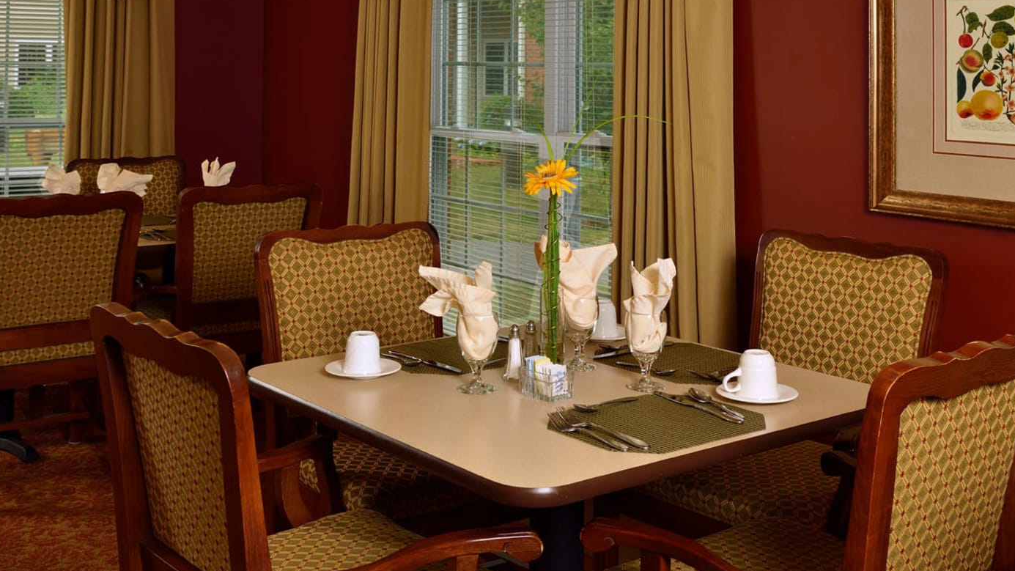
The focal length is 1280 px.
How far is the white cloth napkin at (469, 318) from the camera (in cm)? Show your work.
Edges: (481, 262), (480, 362)
Actual size ≈ 21.1 cm
Size in pixels = √((481 − 480)² + (362 − 262)²) = 100 px
Distance = focal length × actual size / size in pixels = 1280 × 21.1 / 100 = 270.1 cm
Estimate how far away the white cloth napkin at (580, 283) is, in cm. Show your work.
Edges: (568, 242), (568, 326)
Actual size ≈ 18.5 cm
Size in pixels = 326 − 242 = 84 px
Distance = focal length × actual size / size in pixels = 1280 × 18.5 / 84 = 281.9 cm
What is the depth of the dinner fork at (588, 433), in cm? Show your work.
Edges: (547, 422), (630, 448)
Actual size ≈ 16.4 cm
Size in pixels = √((630 − 547)² + (448 − 422)²) = 87 px
Distance = focal length × actual size / size in pixels = 1280 × 16.4 / 87 = 241.3 cm
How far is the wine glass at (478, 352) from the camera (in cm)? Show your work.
Edges: (477, 314), (477, 394)
Actual size ≈ 16.9 cm
Size in pixels = 394 − 314 = 80 px
Distance = focal length × actual size / size in pixels = 1280 × 16.9 / 80 = 270.4 cm
